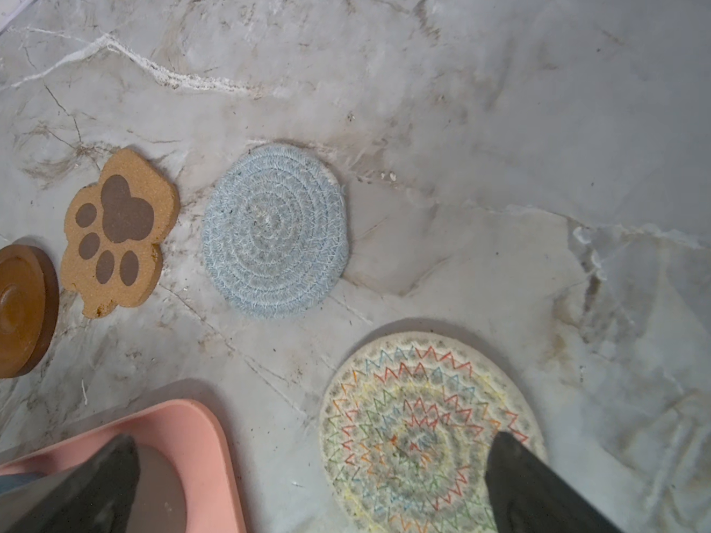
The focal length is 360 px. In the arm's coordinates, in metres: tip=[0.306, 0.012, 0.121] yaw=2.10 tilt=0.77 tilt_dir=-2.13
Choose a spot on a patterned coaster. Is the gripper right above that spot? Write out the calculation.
Patterned coaster: pixel (418, 446)
Going straight down, the gripper lands at: (395, 392)
Gap right in the image ≈ 0.011 m
Gap up in the image ≈ -0.024 m
Image right, in the arm's axes = (cos(yaw), sin(yaw)) = (cos(2.10), sin(2.10)) = (-0.505, 0.863)
Image up, in the arm's axes = (-sin(yaw), cos(yaw)) = (-0.863, -0.505)
Move = gap right × image right + gap up × image up = 0.011 × (-0.505, 0.863) + (-0.024) × (-0.863, -0.505) = (0.015, 0.022) m
New position = tip + move = (0.306, 0.012) + (0.015, 0.022) = (0.321, 0.034) m
Length of the move = √(0.015² + 0.022²) = 0.027 m
Lined up (within 0.02 m)? 0.027 ≥ 0.02, so no
